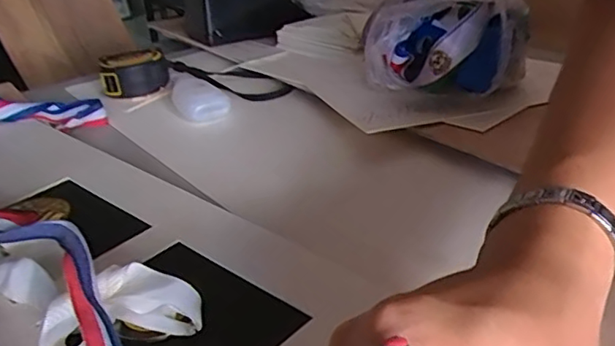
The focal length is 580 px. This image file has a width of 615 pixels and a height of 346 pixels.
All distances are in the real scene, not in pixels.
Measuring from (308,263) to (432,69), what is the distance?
20.4cm

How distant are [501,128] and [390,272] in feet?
0.506

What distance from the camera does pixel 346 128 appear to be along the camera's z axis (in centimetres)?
50.0

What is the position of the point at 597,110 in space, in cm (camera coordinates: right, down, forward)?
(13.2, -2.8, 26.3)

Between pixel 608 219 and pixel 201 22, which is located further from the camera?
pixel 201 22

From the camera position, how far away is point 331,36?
63.6cm

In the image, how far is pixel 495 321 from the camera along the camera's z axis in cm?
16.8

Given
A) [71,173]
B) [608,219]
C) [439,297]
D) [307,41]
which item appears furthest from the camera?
[307,41]

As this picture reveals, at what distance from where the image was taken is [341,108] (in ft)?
1.629

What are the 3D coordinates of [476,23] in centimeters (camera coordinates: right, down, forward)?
(13.3, -11.8, 45.7)

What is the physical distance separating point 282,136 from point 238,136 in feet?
0.141

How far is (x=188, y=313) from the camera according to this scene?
0.272 m

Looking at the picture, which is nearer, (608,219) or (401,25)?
(608,219)

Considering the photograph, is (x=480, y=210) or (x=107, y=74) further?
(x=107, y=74)

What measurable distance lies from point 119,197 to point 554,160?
0.888 ft

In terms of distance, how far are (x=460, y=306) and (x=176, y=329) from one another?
0.484ft

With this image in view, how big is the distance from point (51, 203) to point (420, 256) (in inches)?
9.72

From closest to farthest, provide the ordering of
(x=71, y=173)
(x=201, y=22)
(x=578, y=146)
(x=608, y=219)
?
1. (x=608, y=219)
2. (x=578, y=146)
3. (x=71, y=173)
4. (x=201, y=22)

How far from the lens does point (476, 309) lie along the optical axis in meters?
0.170

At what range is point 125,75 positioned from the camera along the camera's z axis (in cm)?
57.2

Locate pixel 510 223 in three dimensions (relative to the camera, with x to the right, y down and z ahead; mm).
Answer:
(84, 21, 239)

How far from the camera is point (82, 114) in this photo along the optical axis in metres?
0.537

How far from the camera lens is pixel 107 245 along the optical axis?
0.341 meters
